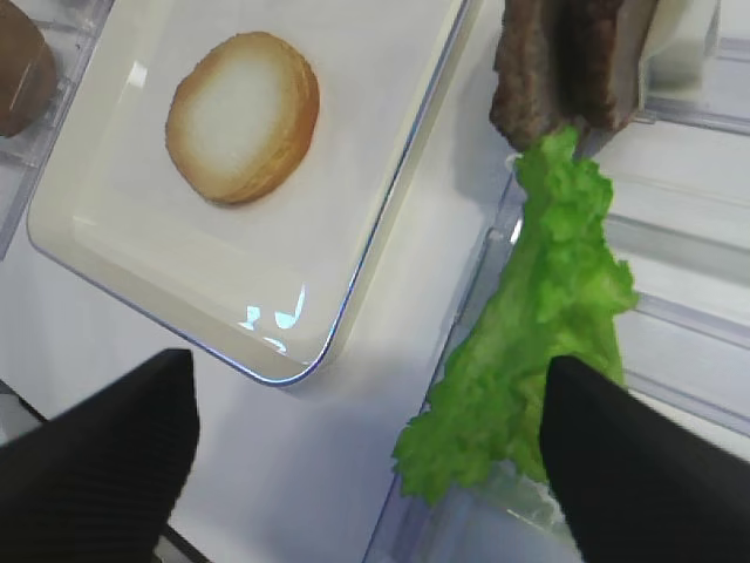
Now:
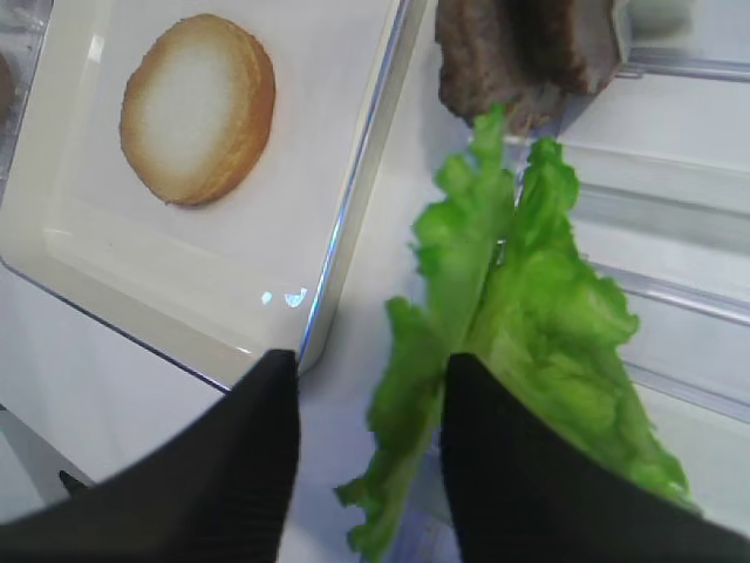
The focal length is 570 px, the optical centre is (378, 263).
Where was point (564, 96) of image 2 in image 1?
[587, 132]
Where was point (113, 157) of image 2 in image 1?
[151, 154]
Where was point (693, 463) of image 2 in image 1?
hidden
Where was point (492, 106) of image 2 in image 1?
[535, 128]
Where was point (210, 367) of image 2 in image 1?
[234, 352]
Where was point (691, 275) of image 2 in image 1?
[688, 295]
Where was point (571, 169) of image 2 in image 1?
[608, 181]
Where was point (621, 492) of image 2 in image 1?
on the gripper
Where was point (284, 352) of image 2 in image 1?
on the gripper
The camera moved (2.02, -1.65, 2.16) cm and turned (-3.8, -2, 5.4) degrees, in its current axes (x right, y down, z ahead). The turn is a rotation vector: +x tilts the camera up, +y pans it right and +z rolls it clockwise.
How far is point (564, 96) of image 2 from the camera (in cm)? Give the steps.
In image 1: (587, 132)
Lens distortion: small
Corrected for the turn = (587, 132) rotated by (3.8, 2, -5.4) degrees = (599, 69)
Disparity in x = 599 − 564 = 35 px
Pixels from centre = 599 − 378 = 221 px
Depth = (focal length × move right − pixels from centre × move ahead) ÷ disparity = (570 × 2.02 − 221 × 2.16) ÷ 35 = (1151.4 − 477.36) ÷ 35 = 674.04 ÷ 35 = 19.3 cm
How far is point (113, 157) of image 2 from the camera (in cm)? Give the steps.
In image 1: (151, 154)
Lens distortion: small
Corrected for the turn = (151, 154) rotated by (3.8, 2, -5.4) degrees = (160, 137)
Disparity in x = 160 − 113 = 47 px
Pixels from centre = 160 − 378 = -218 px
Depth = (focal length × move right − pixels from centre × move ahead) ÷ disparity = (570 × 2.02 − (-218) × 2.16) ÷ 47 = (1151.4 − (-470.88)) ÷ 47 = 1622.28 ÷ 47 = 34.5 cm
